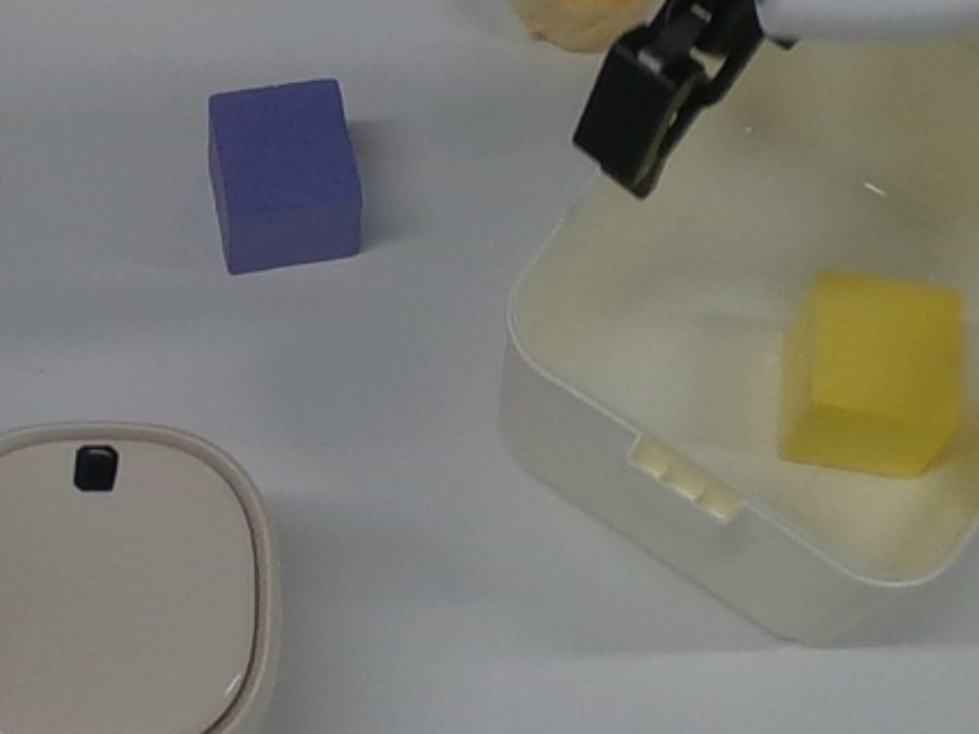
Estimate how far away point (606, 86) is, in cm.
68.8
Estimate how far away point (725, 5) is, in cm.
66.9
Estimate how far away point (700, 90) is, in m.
0.71
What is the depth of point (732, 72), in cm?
70.2
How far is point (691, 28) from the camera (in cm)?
68.1
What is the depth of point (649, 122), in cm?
68.5
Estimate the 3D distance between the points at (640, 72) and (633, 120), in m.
0.02
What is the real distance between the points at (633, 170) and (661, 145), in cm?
1.9
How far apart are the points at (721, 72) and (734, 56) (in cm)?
0.7
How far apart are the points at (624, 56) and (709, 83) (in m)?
0.05
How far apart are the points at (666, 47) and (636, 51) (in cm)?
1.1
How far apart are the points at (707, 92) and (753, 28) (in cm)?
2.8
